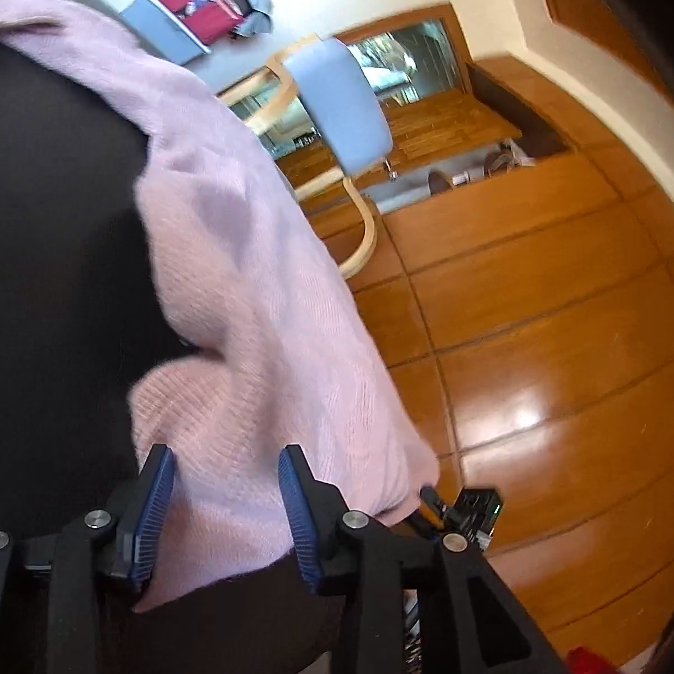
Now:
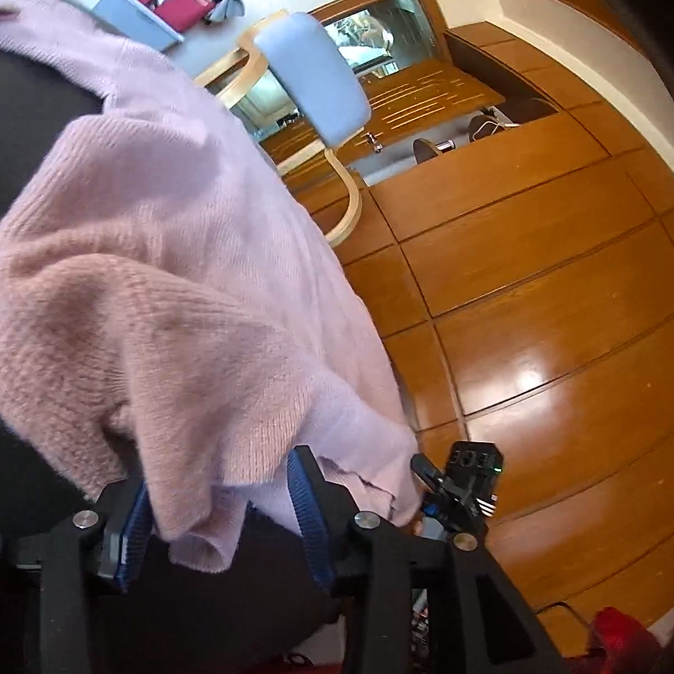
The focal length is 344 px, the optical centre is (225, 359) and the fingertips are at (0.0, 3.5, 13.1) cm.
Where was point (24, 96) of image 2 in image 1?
[68, 124]
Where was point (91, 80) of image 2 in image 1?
[138, 114]
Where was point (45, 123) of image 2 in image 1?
[92, 157]
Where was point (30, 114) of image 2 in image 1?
[75, 145]
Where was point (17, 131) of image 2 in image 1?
[64, 164]
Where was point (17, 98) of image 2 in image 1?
[61, 125]
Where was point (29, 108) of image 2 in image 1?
[74, 138]
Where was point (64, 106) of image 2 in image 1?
[109, 138]
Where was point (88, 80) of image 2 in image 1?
[135, 114]
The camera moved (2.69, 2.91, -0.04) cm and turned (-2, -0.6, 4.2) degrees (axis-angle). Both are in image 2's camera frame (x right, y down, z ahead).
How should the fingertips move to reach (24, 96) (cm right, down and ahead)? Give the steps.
In image 1: (68, 124)
Lens distortion: too large to triangulate
Estimated depth ~ 12.5 cm
Right of the camera ~ -11.2 cm
Down from the camera ~ -14.7 cm
Offset = (right, down, depth) - fingertips = (-11.2, -14.7, 12.5) - (0.0, 3.5, 13.1) = (-11.2, -18.2, -0.6) cm
Is that point where the fingertips would close? no
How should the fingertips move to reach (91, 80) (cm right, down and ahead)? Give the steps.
In image 1: (138, 114)
Lens distortion: too large to triangulate
Estimated depth ~ 17.4 cm
Right of the camera ~ -9.8 cm
Down from the camera ~ -20.3 cm
Offset = (right, down, depth) - fingertips = (-9.8, -20.3, 17.4) - (0.0, 3.5, 13.1) = (-9.8, -23.8, 4.3) cm
Is that point where the fingertips would close? no
